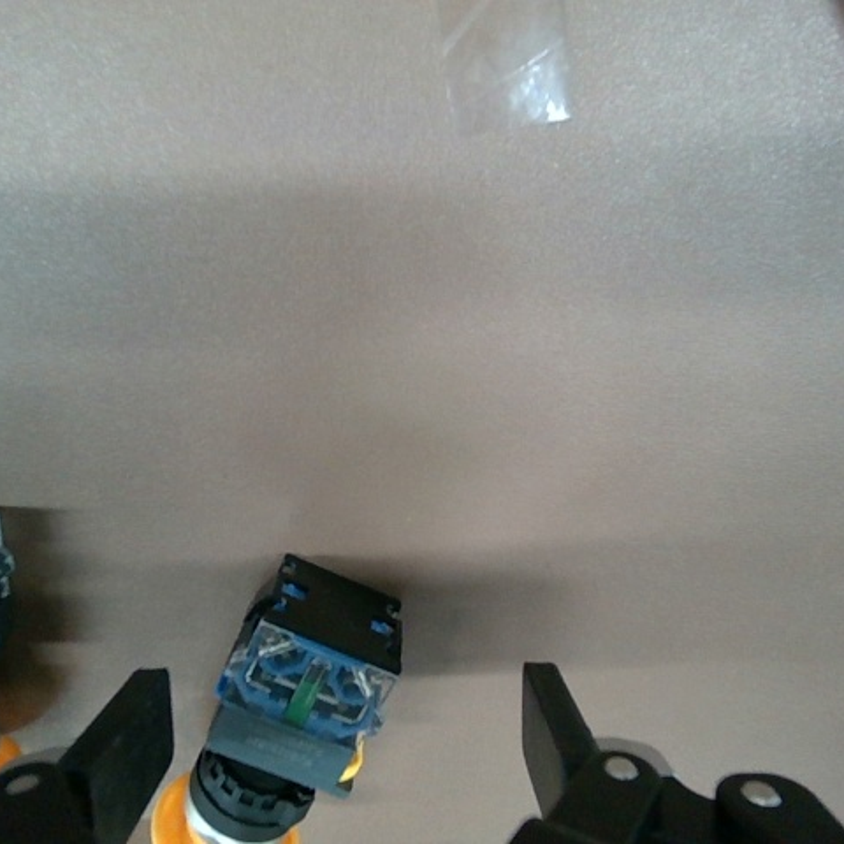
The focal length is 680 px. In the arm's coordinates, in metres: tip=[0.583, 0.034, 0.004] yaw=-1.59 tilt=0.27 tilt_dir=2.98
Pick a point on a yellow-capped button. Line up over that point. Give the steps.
Yellow-capped button: pixel (305, 677)
Spot straight below the gripper: (349, 687)
Gap right in the picture: about -0.006 m
Gap up in the picture: about 0.018 m
Picture right, in the arm's axes = (cos(yaw), sin(yaw)) = (cos(-1.59), sin(-1.59)) = (-0.019, -1.000)
Picture up, in the arm's axes = (-sin(yaw), cos(yaw)) = (1.000, -0.019)
Move = gap right * picture right + gap up * picture up = -0.006 * (-0.019, -1.000) + 0.018 * (1.000, -0.019) = (0.018, 0.006) m
New position = tip + move = (0.583, 0.034) + (0.018, 0.006) = (0.601, 0.040) m
Distance to move = sqrt(0.018^2 + 0.006^2) = 0.019 m
Already lined up (within 0.02 m)? 0.019 < 0.02, so yes
